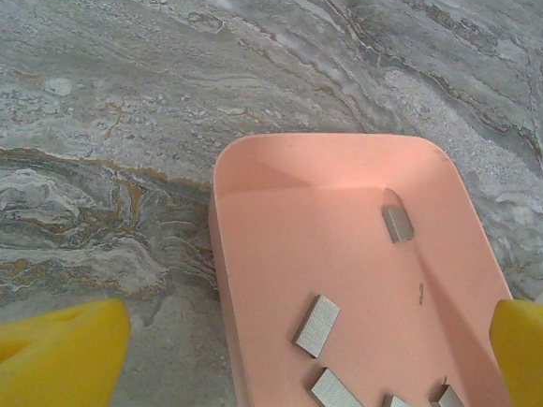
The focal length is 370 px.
Say whether the orange tray @ <298, 229> is less than 15cm from the pincer tips. True or false?
=> true
